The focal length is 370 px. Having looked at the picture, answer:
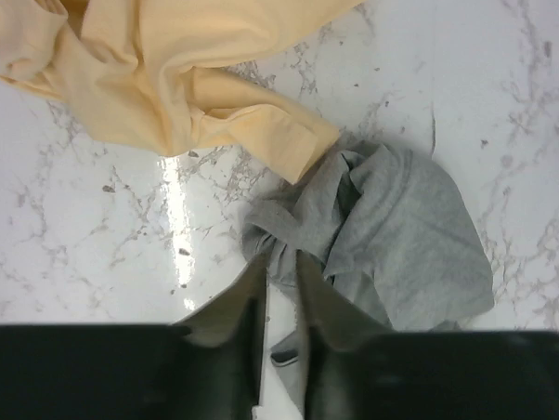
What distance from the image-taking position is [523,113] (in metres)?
0.344

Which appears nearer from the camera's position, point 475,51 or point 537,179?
point 475,51

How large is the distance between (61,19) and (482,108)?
35.0 cm

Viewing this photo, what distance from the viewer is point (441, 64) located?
1.068 feet

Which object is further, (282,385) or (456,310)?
(282,385)

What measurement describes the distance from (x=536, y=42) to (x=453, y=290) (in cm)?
24.1

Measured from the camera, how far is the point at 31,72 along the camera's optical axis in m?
0.269

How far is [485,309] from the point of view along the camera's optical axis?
1.046 feet

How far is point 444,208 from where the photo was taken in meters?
0.312

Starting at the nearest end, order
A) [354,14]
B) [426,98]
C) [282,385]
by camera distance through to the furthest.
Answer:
[354,14]
[426,98]
[282,385]

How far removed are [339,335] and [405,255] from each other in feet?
0.810

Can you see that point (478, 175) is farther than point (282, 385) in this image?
No

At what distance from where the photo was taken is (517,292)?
387mm

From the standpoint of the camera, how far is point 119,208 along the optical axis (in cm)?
32.2

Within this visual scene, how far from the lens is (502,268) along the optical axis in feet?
1.240

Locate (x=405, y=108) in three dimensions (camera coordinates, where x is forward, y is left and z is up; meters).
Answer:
(0.330, -0.115, 0.093)

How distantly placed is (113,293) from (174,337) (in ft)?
1.098

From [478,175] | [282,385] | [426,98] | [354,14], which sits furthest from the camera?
[282,385]

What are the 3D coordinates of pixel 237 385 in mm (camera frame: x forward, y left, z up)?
(66, 8, -32)

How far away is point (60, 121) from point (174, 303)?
7.34 inches

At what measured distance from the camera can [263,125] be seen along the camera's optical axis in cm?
29.0

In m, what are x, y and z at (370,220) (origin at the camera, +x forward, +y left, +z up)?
(0.292, -0.073, -0.009)

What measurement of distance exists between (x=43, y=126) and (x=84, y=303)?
16.0 centimetres
